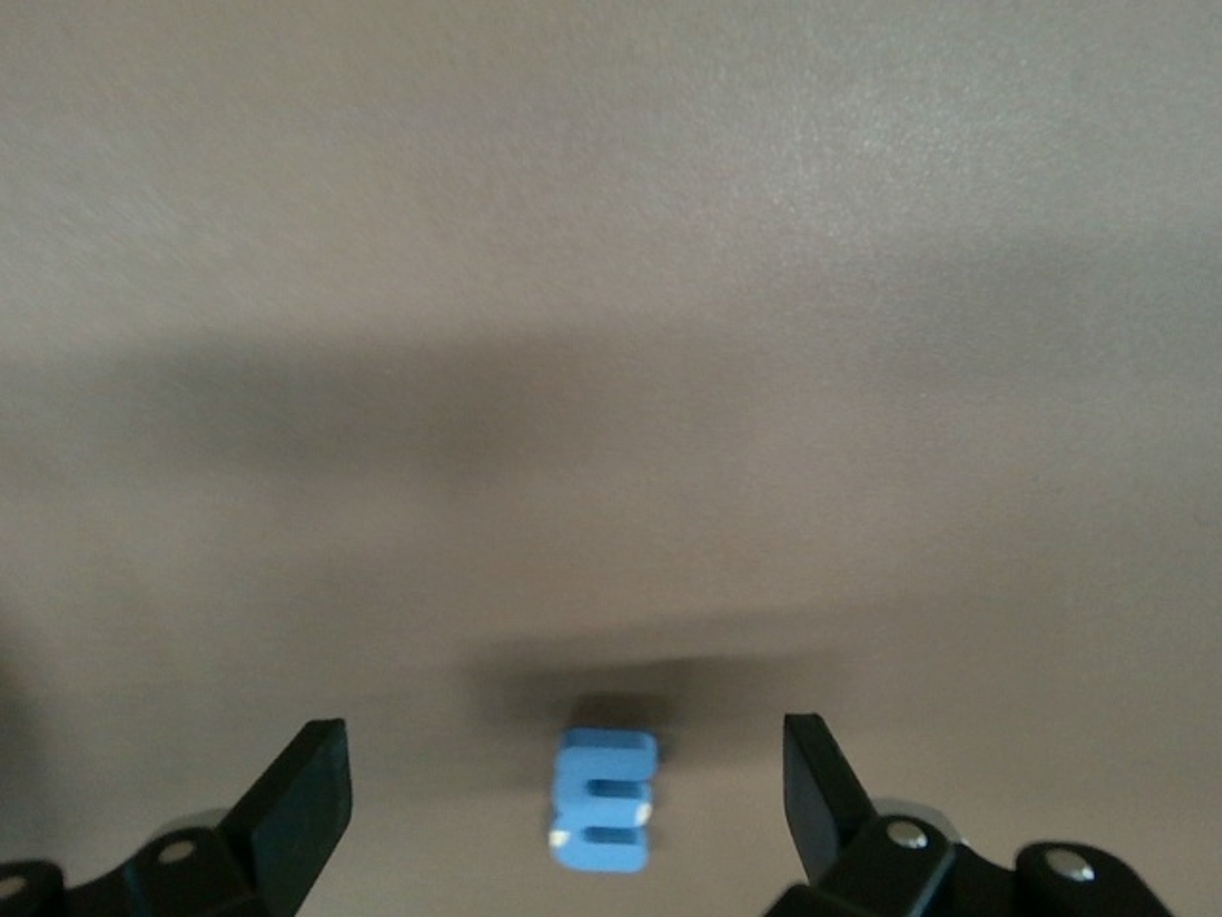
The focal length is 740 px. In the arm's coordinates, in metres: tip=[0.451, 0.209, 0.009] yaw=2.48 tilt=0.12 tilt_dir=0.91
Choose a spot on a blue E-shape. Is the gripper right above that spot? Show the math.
Blue E-shape: pixel (604, 765)
Going straight down, the gripper lands at: (570, 692)
Offset right in the picture ~ 0.008 m
Offset up in the picture ~ -0.015 m
Picture right, in the arm's axes = (cos(yaw), sin(yaw)) = (cos(2.48), sin(2.48)) = (-0.789, 0.614)
Picture up, in the arm's axes = (-sin(yaw), cos(yaw)) = (-0.614, -0.789)
Move = offset right * picture right + offset up * picture up = 0.008 * (-0.789, 0.614) + (-0.015) * (-0.614, -0.789) = (0.003, 0.017) m
New position = tip + move = (0.451, 0.209) + (0.003, 0.017) = (0.454, 0.226) m
Length of the move = sqrt(0.003**2 + 0.017**2) = 0.017 m
Lined up (within 0.02 m)? 0.017 < 0.02, so yes
